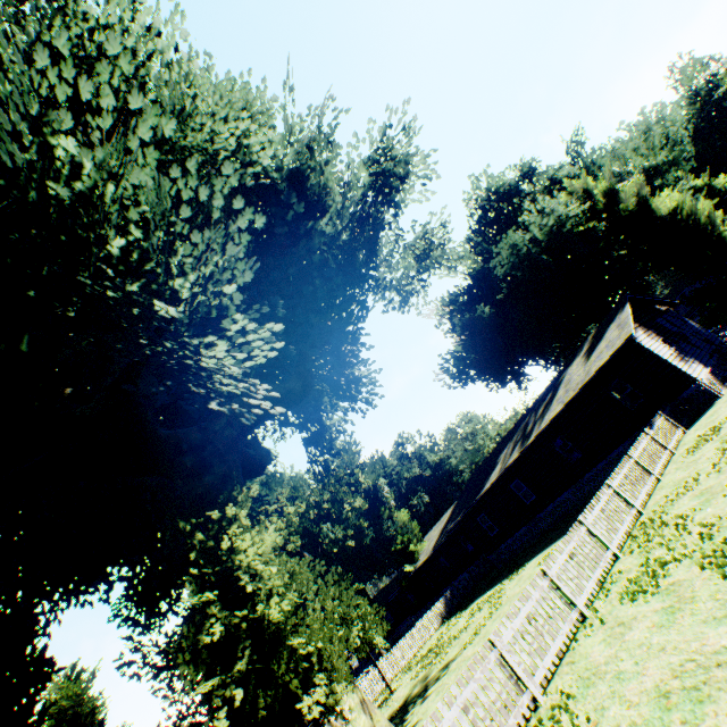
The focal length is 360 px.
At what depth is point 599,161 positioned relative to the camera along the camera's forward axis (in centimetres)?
4050

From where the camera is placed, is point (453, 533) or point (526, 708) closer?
point (526, 708)

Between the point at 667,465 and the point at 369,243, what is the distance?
19601 mm

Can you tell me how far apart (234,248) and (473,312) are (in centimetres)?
2882

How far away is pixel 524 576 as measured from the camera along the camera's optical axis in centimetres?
1839

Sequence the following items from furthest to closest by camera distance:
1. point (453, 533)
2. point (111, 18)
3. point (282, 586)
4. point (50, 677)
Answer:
point (453, 533), point (50, 677), point (111, 18), point (282, 586)

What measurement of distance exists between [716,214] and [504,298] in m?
14.8

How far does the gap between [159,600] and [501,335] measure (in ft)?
109

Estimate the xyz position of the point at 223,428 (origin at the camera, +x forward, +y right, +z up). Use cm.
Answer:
(1648, -636, -296)

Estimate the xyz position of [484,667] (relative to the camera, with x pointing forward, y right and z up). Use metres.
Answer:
(7.20, 2.40, -6.02)

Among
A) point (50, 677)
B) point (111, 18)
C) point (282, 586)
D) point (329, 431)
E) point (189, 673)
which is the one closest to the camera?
point (189, 673)

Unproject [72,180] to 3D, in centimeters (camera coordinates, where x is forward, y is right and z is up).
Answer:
(958, -768, 483)

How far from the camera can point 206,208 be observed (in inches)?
634

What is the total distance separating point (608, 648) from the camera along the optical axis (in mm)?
6777

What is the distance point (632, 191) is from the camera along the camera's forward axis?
25344mm

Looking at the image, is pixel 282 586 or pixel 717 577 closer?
pixel 717 577

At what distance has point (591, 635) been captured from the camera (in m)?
7.70

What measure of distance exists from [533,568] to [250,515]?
14181 mm

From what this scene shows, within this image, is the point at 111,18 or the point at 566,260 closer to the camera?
the point at 111,18

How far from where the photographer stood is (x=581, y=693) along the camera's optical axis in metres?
6.27

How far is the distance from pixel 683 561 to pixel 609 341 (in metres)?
15.5

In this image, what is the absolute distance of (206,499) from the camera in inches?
556

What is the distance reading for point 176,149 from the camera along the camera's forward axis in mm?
14000
